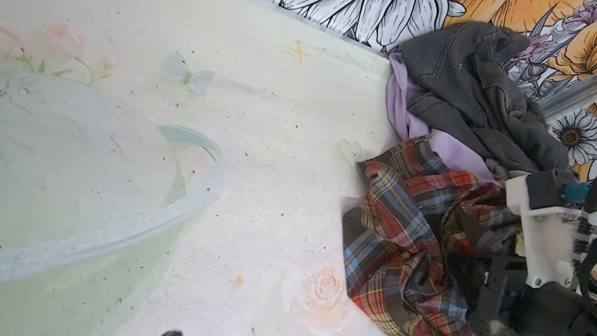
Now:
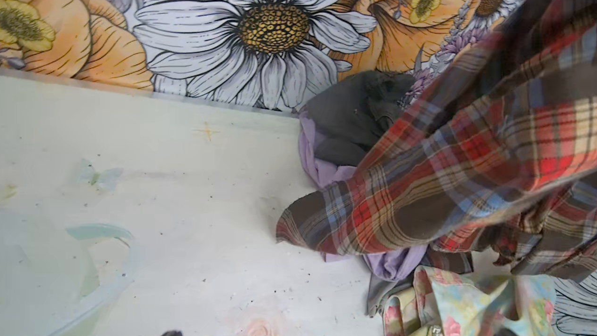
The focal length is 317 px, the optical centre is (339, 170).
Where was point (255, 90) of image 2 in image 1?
[351, 15]
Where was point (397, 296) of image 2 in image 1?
hidden
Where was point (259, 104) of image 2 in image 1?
[351, 33]
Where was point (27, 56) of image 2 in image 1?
out of view
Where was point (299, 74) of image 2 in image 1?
[405, 8]
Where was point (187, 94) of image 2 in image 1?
[281, 4]
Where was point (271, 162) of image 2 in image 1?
[358, 102]
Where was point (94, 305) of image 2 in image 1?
[179, 214]
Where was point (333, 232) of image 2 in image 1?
moved
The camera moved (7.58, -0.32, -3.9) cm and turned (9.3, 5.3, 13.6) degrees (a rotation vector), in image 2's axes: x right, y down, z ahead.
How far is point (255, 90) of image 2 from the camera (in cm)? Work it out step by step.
Same point in image 1: (351, 15)
Lens distortion: small, but non-square pixels can throw off triangulation
Estimated depth ≈ 53.4 cm
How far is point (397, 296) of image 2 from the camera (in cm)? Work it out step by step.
Same point in image 1: hidden, so can't triangulate
Estimated depth ≈ 42.6 cm
